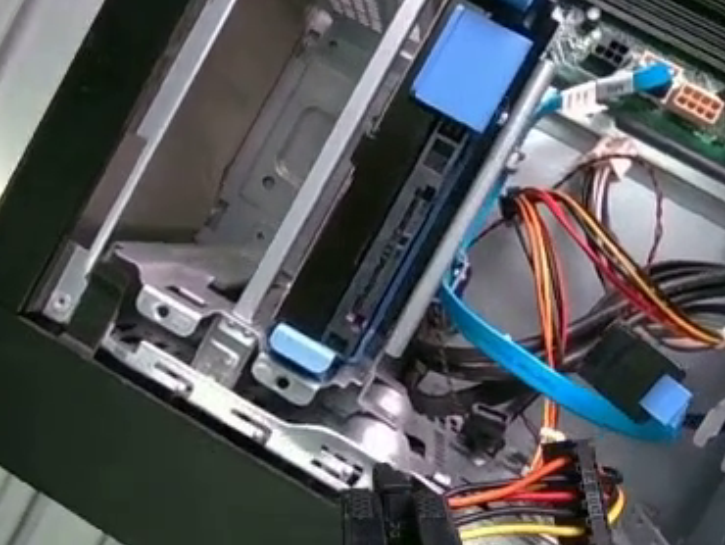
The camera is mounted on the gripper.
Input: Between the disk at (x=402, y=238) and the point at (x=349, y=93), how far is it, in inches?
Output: 6.5
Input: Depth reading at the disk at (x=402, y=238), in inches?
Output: 7.9
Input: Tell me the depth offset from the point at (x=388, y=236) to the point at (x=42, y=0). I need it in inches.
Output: 6.5
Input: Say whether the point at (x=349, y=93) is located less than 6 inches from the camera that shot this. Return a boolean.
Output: false
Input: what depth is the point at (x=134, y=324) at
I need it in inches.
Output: 7.9
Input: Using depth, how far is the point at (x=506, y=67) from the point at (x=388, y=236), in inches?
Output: 2.0
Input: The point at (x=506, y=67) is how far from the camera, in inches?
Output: 7.5
